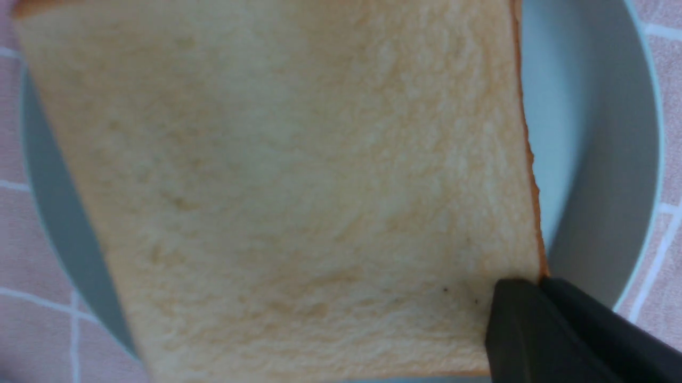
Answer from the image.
Which is closest to the camera between the surface at column 180, row 274 and the mint-green plate at column 597, row 133? Reply in plain English.
The surface at column 180, row 274, I think.

What's the distance between the mint-green plate at column 597, row 133 and the surface at column 402, row 109? Reply in plain English.
Straight line: 78 mm.

I wonder if the surface at column 350, row 155 is further away from the camera than the surface at column 566, row 80. Return a boolean.
false

What depth does the camera see the surface at column 187, row 128 at? Reply in plain English.
Approximately 118 mm.

